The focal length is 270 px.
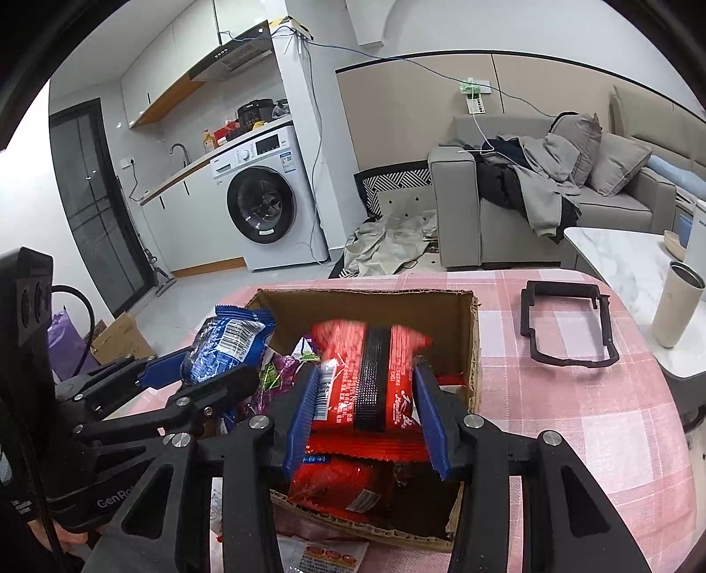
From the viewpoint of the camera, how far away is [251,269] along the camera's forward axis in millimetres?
1794

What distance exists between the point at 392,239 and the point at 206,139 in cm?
168.4

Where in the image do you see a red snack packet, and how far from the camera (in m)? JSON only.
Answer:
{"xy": [366, 383], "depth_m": 0.105}

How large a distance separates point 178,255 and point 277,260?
3.661ft

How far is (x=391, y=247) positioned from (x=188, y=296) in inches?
59.77

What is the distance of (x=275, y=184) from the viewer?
1309mm

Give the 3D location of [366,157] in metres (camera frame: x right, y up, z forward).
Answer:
(0.010, 1.049, 1.734)

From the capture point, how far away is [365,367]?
11.1 centimetres

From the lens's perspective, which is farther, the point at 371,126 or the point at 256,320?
the point at 371,126

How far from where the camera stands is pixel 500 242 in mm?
1060

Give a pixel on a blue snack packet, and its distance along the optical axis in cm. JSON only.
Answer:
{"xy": [230, 344], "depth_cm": 15.5}

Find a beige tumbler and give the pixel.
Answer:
[675, 304]

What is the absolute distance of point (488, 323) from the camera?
279 mm

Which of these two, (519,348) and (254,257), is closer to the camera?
(519,348)

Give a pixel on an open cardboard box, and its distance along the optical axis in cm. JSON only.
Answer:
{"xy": [366, 304], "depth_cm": 20.1}

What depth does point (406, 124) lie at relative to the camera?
1528 mm

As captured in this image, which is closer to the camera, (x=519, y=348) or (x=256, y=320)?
(x=256, y=320)

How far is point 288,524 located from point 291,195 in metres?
1.45

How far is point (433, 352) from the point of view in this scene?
205mm

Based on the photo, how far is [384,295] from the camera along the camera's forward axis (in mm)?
190

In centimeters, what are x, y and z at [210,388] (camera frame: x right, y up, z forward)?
(-8.3, -4.5, 12.3)
